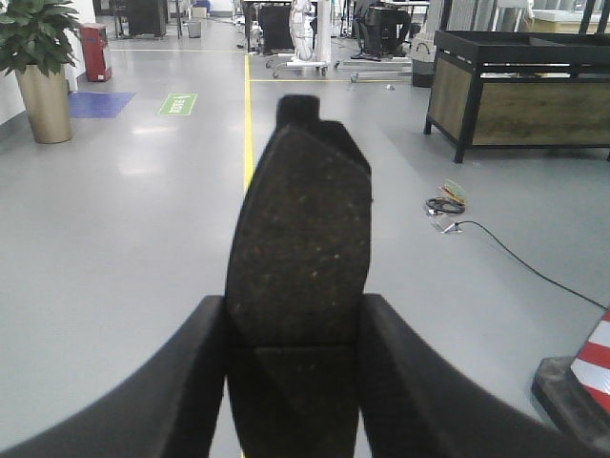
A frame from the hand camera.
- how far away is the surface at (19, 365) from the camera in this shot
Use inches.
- In camera coordinates, the surface at (19, 365) has a depth of 56.5 in.
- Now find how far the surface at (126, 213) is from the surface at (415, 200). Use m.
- The 3D distance between the surface at (415, 200) and the surface at (126, 213) comes to 1.502 m.
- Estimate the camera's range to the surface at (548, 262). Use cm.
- The distance from the camera to the surface at (548, 262) is 202.9 cm.
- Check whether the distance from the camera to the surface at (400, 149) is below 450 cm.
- Yes
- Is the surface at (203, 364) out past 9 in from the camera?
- No
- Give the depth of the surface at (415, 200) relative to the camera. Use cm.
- From where the picture was taken, the surface at (415, 200) is about 254.5 cm away.
